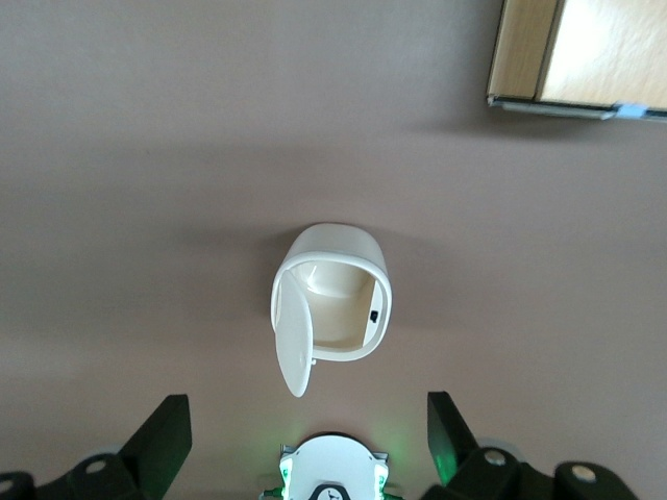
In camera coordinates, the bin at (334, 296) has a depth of 52.7 cm.
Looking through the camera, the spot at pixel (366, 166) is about 51.0 cm away.
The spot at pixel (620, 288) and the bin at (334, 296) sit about 40.1 cm from each other.
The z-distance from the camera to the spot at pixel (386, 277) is 43.7 cm.
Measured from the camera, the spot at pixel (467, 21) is 44.3 cm away.
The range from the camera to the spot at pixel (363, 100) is 48.0 cm.
